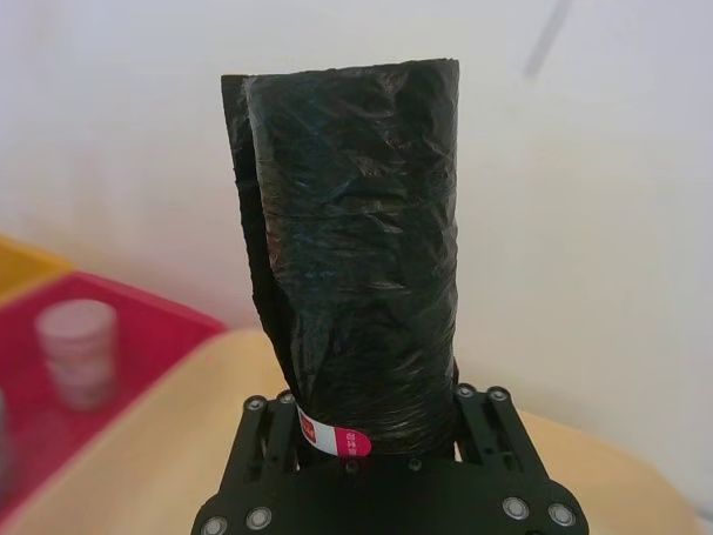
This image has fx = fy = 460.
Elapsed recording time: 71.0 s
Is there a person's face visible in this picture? No, there isn't.
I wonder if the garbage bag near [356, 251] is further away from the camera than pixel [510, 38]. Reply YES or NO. NO
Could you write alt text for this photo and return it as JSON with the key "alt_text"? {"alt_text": "A roll of black plastic with a red and white label held by a black gripper against a pale wall"}
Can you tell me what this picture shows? A black gripper holds a roll of thin, shiny black plastic upright in front of a pale wall, with a light tan surface and blurry red and yellow bins behind it.
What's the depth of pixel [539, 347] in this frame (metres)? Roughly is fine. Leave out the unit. 0.38
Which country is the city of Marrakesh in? Marrakesh is in Morocco.
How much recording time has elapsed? The elapsed recording time is 71.0 s.
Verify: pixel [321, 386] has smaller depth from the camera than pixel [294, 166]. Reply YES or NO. NO
